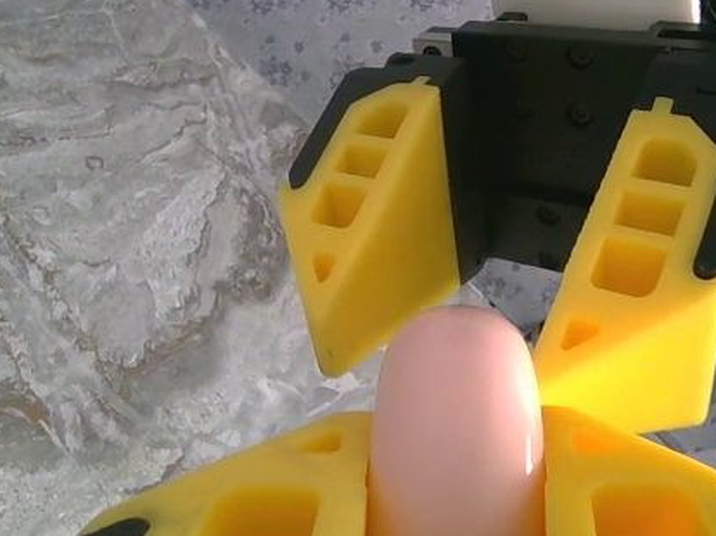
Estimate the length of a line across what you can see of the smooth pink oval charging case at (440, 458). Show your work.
Physical span ≈ 1.9 cm
Opposite edges: (370, 458), (542, 458)
Span in pixels = 542 − 370 = 172 px
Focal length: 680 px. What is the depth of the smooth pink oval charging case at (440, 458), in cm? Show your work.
Depth = focal length × physical span / span in pixels = 680 × 1.9 / 172 = 7.5 cm
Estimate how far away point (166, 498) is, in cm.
6.9
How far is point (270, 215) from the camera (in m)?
0.56
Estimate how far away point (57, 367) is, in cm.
36.6
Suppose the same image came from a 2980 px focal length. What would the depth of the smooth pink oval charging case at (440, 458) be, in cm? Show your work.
Depth = focal length × physical span / span in pixels = 2980 × 1.9 / 172 = 32.9 cm
